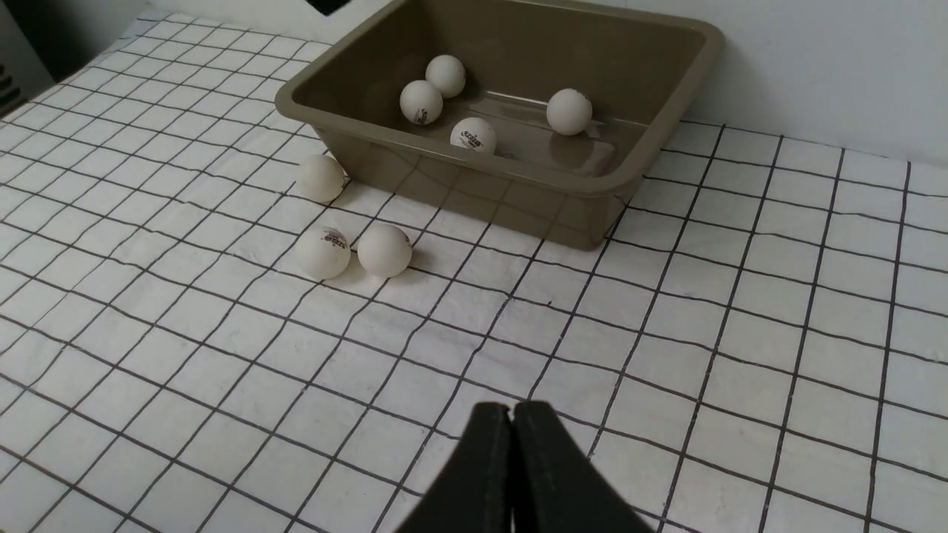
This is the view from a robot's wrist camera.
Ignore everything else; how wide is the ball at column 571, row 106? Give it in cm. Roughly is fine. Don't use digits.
Four centimetres.

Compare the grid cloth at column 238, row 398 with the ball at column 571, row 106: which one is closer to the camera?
The grid cloth.

